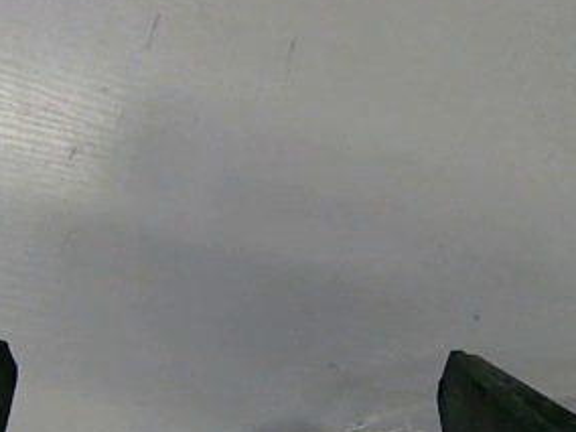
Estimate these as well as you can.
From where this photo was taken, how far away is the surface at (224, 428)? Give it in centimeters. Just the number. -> 38.5
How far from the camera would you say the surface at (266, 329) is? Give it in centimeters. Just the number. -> 38.5
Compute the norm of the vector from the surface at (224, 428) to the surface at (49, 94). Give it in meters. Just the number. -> 0.178
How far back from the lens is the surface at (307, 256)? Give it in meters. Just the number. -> 0.386
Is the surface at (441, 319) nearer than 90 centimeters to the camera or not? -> Yes.
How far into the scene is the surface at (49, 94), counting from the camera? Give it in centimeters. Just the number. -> 35.8
